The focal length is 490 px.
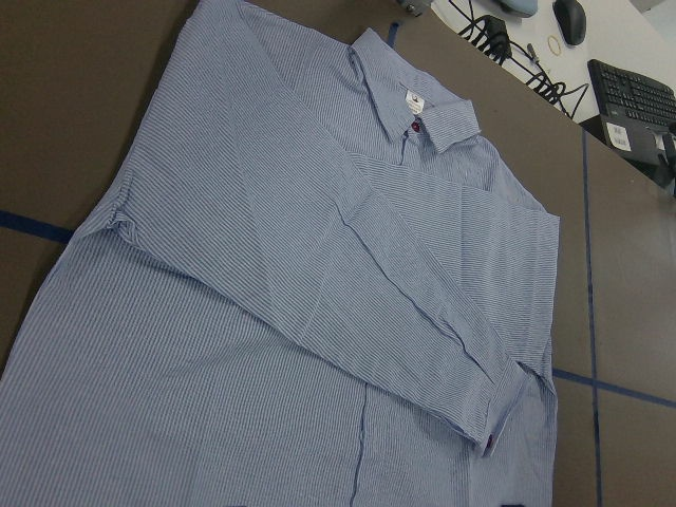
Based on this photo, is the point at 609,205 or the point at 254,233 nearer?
the point at 254,233

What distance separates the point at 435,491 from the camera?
1.494 ft

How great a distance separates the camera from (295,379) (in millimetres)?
397

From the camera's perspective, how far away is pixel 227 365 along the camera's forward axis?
0.37m

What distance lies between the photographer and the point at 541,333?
589 millimetres

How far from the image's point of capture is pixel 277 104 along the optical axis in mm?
443

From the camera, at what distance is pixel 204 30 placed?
41.6 cm

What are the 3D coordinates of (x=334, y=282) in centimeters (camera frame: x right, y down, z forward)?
(-0.4, 2.3, 43.5)

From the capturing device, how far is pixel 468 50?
25.35 inches

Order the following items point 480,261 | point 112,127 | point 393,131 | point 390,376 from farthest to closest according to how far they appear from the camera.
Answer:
point 480,261
point 393,131
point 390,376
point 112,127

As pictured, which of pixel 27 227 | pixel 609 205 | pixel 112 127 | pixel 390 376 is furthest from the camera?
pixel 609 205

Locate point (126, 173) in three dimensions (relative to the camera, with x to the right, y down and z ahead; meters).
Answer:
(-0.151, -0.059, 0.348)

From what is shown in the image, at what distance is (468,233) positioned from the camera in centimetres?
55.8

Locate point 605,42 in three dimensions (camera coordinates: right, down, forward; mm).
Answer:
(647, -517, 1184)

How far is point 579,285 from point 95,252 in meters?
0.61

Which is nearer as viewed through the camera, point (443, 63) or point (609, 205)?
point (443, 63)

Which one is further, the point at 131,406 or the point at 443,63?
the point at 443,63

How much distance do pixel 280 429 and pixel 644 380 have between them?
24.36 inches

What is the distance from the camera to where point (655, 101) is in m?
1.22

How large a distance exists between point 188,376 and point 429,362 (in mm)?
236

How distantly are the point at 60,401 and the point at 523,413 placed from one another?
0.46 m

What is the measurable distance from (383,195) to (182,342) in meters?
0.25

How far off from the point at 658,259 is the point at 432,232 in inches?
22.22
